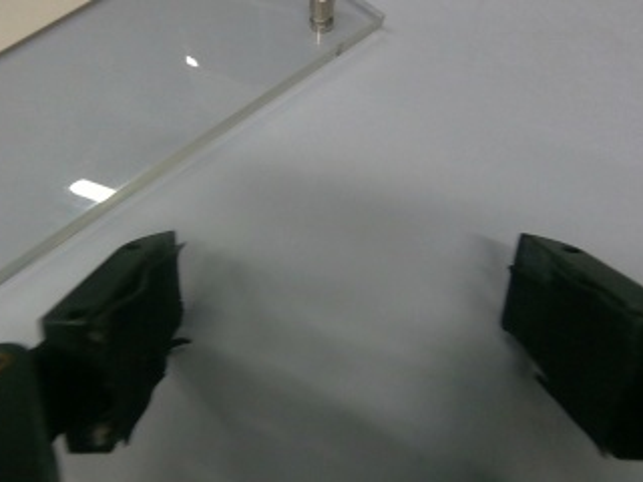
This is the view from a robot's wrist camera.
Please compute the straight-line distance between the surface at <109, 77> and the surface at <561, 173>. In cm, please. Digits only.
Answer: 17.2
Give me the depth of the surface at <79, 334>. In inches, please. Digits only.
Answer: 2.5
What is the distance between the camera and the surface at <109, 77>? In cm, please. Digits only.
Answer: 17.0
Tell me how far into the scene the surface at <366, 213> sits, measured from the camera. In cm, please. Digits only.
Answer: 14.3
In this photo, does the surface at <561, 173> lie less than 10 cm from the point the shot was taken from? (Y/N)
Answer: N
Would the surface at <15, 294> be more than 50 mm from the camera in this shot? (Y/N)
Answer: Y
